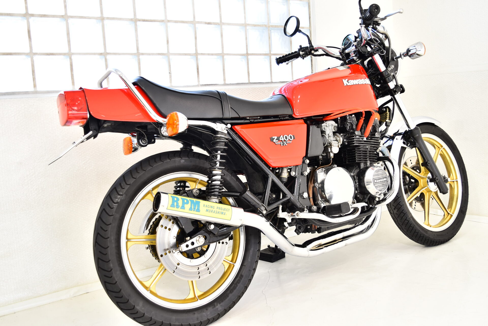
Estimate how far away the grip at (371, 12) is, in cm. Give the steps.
Edges: (378, 5), (363, 22)
Actual span ≈ 9.6 cm
Apparent span = sqrt((378 - 363)^2 + (22 - 5)^2) = 23 px
Focal length ≈ 490 px
Distance = focal length * actual span / apparent span = 490 * 9.6 / 23 = 204.5 cm
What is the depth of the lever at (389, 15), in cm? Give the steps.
Edges: (374, 21), (403, 10)
Actual span ≈ 13.1 cm
Apparent span = sqrt((403 - 374)^2 + (21 - 10)^2) = 31 px
Distance = focal length * actual span / apparent span = 490 * 13.1 / 31 = 207.1 cm
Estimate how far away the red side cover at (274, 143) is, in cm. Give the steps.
Edges: (235, 131), (306, 125)
Actual span ≈ 27.6 cm
Apparent span = sqrt((306 - 235)^2 + (131 - 125)^2) = 71 px
Distance = focal length * actual span / apparent span = 490 * 27.6 / 71 = 190.5 cm
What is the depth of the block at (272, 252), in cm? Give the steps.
Edges: (259, 253), (285, 253)
Actual span ≈ 12.6 cm
Apparent span = 285 - 259 = 26 px
Distance = focal length * actual span / apparent span = 490 * 12.6 / 26 = 237.5 cm
